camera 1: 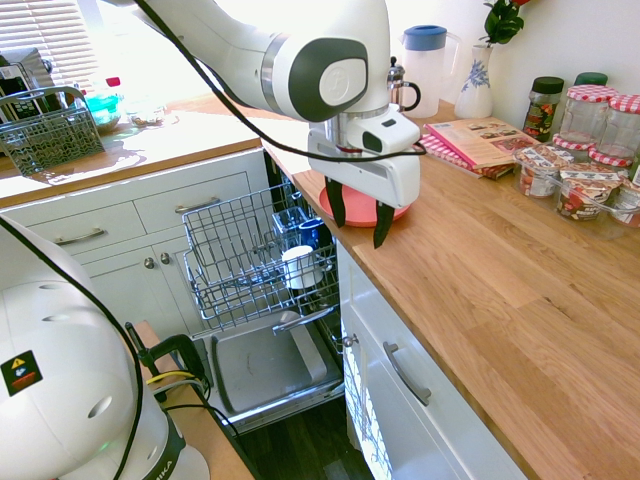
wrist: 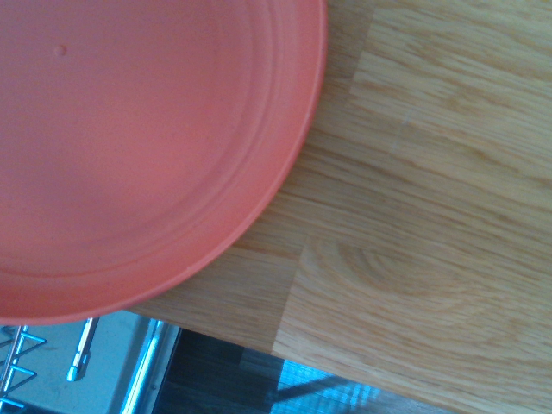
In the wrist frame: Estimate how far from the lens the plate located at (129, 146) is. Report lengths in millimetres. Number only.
227

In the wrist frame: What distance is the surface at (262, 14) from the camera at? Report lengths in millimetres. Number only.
225

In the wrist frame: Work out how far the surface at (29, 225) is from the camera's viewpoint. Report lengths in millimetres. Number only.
226

